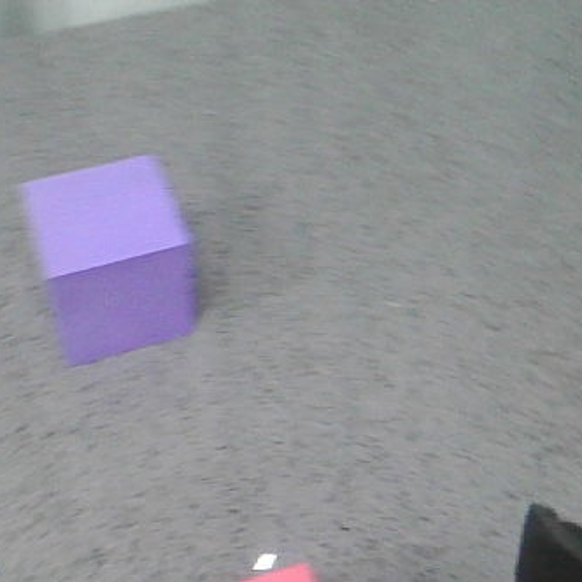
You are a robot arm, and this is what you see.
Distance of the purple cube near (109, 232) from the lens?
36.3 cm

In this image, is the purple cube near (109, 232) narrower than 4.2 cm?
no

